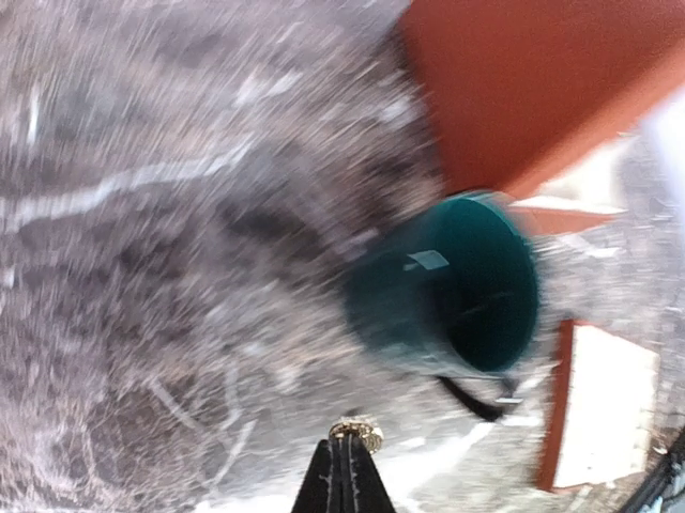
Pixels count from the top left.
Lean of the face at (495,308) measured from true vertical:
3 deg
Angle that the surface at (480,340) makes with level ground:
85 deg
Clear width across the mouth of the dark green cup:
0.077 m
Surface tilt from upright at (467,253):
0 deg
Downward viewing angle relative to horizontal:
63 deg
